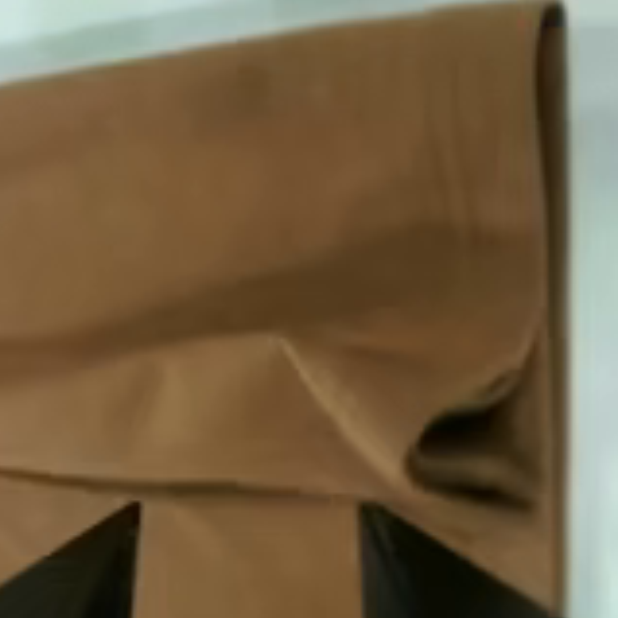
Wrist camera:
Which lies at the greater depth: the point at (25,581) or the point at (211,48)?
The point at (211,48)

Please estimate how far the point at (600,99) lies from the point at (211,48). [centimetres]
Approx. 9.4 cm

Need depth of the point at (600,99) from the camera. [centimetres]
Approx. 18.1 cm

